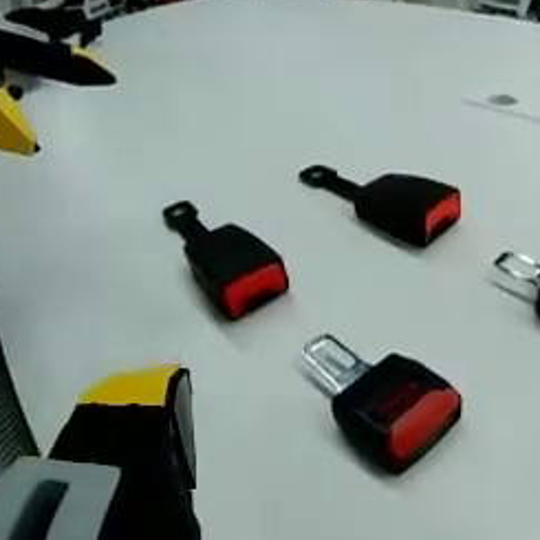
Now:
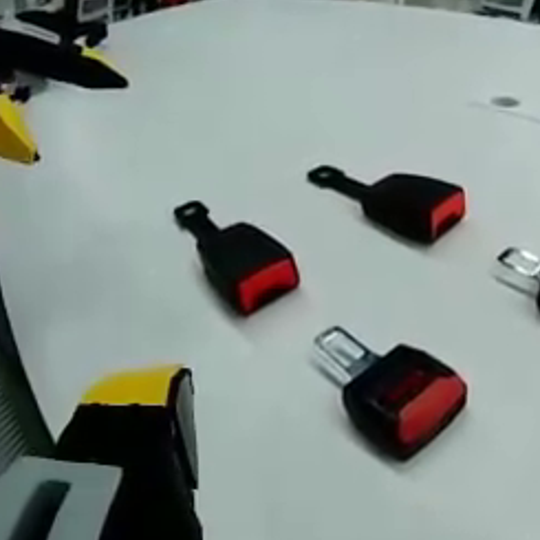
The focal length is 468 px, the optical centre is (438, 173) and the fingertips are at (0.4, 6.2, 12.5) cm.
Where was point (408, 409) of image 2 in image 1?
[400, 423]
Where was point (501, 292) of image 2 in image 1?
[497, 297]
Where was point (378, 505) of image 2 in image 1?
[371, 515]
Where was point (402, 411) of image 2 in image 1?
[393, 424]
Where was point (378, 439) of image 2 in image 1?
[369, 453]
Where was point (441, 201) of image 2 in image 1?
[436, 203]
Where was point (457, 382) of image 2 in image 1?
[451, 394]
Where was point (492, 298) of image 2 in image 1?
[488, 303]
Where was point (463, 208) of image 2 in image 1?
[459, 210]
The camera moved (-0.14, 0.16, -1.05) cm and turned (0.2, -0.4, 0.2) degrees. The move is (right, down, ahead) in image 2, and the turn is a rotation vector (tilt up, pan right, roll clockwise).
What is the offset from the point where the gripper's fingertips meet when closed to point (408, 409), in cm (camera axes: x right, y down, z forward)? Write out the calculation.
Match in image 1: (400, 423)
Lens distortion: too large to triangulate
Depth ≈ 19.7 cm
Right of the camera ≈ -1.4 cm
Down from the camera ≈ 11.0 cm
From the fingertips = (right, down, depth) - fingertips = (-1.4, 11.0, 19.7) - (0.4, 6.2, 12.5) = (-1.8, 4.8, 7.2) cm
Between the fingers? no
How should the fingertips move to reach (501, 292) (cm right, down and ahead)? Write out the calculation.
Match in image 1: (497, 297)
Lens distortion: small
With the camera's turn undone = (497, 297) rotated by (-0.2, 0.4, -0.2) degrees = (501, 299)
Shift in y = 299 - 292 = 7 px, too small to triangulate
Depth ≈ 31.0 cm
Right of the camera ≈ 4.3 cm
Down from the camera ≈ 8.1 cm
From the fingertips = (right, down, depth) - fingertips = (4.3, 8.1, 31.0) - (0.4, 6.2, 12.5) = (3.9, 1.9, 18.5) cm
Between the fingers? no
